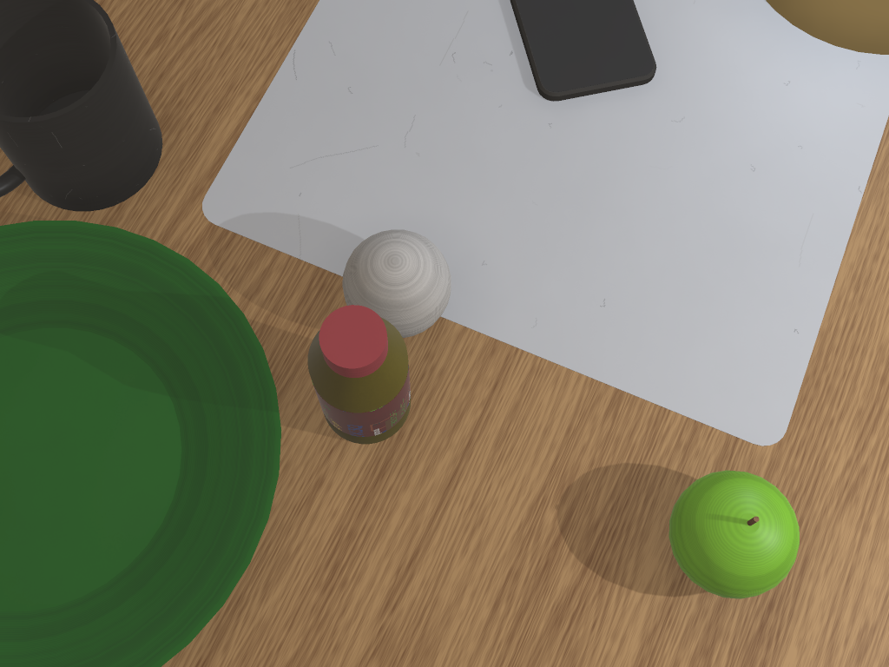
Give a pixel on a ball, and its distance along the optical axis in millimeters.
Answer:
(398, 280), 505 millimeters

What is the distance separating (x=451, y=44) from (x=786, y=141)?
0.681 ft

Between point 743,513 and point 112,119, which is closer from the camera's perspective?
point 743,513

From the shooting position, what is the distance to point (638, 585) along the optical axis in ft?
1.667

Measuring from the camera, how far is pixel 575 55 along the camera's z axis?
0.610 m

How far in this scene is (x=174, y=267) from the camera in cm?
54.2

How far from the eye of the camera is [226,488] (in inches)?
20.05

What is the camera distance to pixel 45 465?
1.715 feet

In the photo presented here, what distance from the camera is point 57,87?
59.2cm

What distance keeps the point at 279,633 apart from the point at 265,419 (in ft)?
0.344

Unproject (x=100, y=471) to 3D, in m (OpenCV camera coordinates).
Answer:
(-0.176, 0.070, 0.522)

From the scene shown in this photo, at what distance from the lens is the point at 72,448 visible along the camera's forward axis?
52.6cm

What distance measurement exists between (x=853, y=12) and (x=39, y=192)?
47.7cm

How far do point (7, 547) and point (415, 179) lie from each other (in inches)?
11.46

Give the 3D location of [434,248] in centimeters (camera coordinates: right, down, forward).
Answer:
(-0.5, -4.3, 52.3)

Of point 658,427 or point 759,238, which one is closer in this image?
point 658,427

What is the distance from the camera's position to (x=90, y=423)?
20.90 inches

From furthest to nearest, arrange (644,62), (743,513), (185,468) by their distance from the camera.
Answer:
(644,62), (185,468), (743,513)
